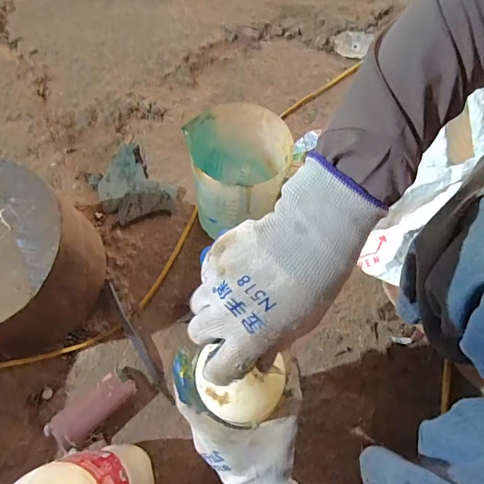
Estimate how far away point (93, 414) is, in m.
0.516
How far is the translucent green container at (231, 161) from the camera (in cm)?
58.3
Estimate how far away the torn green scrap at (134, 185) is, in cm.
69.5
